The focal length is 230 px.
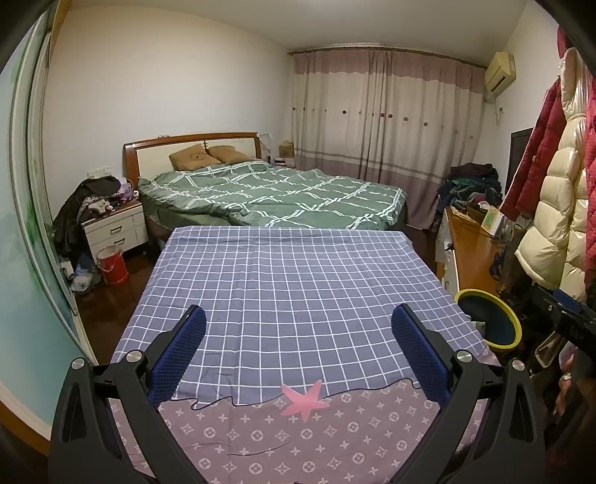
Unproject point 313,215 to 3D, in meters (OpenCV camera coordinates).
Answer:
(0.101, -0.169, 1.281)

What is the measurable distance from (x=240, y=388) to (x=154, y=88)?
8.668ft

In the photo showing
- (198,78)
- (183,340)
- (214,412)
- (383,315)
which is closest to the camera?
(183,340)

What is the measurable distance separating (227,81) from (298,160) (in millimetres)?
1701

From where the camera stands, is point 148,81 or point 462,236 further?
point 148,81

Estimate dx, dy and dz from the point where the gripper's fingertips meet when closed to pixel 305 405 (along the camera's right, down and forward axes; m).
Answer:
(0.012, 0.153, 0.092)

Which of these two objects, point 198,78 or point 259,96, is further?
point 259,96

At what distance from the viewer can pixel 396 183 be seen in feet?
9.38

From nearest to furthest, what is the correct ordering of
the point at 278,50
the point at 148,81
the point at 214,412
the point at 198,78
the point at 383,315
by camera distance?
1. the point at 214,412
2. the point at 383,315
3. the point at 148,81
4. the point at 198,78
5. the point at 278,50

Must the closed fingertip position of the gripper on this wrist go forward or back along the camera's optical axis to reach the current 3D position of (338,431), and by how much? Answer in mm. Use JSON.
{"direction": "forward", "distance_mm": 60}

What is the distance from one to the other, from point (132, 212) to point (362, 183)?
2217mm

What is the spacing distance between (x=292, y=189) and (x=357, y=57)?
8.308 ft

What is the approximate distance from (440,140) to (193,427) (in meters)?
3.36

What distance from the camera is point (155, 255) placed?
72.64 inches

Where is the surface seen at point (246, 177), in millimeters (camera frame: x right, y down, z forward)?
(-476, -674, 2143)

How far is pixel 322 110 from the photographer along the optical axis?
305.2 centimetres

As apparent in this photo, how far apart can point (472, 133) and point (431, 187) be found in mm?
1040

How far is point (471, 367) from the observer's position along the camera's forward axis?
0.05m

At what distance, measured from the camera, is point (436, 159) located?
246.6cm

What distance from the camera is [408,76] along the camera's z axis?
2192 millimetres

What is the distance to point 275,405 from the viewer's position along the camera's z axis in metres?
0.22

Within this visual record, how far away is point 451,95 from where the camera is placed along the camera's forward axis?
6.497 ft

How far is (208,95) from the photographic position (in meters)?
2.19

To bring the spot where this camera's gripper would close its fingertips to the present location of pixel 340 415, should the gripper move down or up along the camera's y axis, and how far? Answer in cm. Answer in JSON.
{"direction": "down", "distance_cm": 16.2}

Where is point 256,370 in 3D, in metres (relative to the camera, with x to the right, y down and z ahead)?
(-0.051, 0.161, 0.264)

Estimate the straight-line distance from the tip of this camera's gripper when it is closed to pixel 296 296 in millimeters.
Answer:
284
